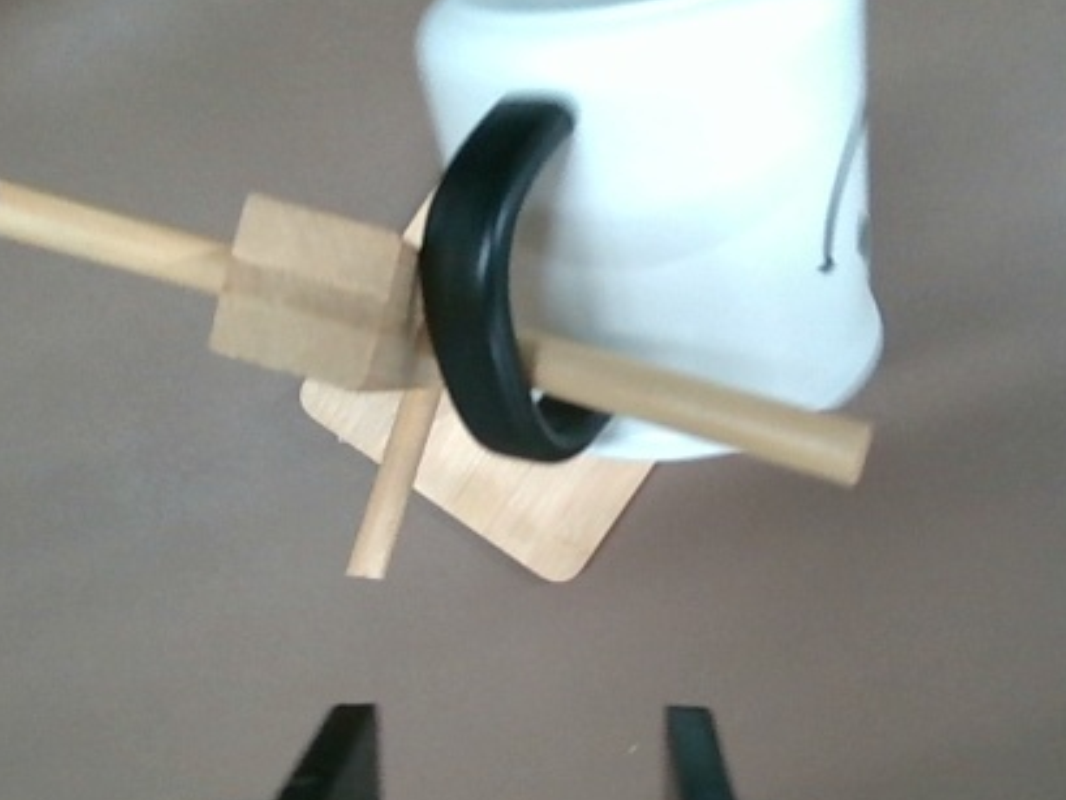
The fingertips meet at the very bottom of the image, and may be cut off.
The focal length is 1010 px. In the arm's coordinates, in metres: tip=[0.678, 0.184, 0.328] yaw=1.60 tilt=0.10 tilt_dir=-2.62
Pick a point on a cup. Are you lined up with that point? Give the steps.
Cup: at (652, 142)
Going straight down, the gripper lands at: (593, 539)
Error right in the image ≈ 0.025 m
Error up in the image ≈ 0.107 m
Image right, in the arm's axes = (cos(yaw), sin(yaw)) = (cos(1.60), sin(1.60)) = (-0.029, 1.000)
Image up, in the arm's axes = (-sin(yaw), cos(yaw)) = (-1.000, -0.029)
Move = error right · image right + error up · image up = 0.025 · (-0.029, 1.000) + 0.107 · (-1.000, -0.029) = (-0.108, 0.022) m
New position = tip + move = (0.678, 0.184) + (-0.108, 0.022) = (0.570, 0.206) m
Length of the move = √((-0.108)² + 0.022²) = 0.110 m
Lined up (within 0.02 m)? 0.110 ≥ 0.02, so no
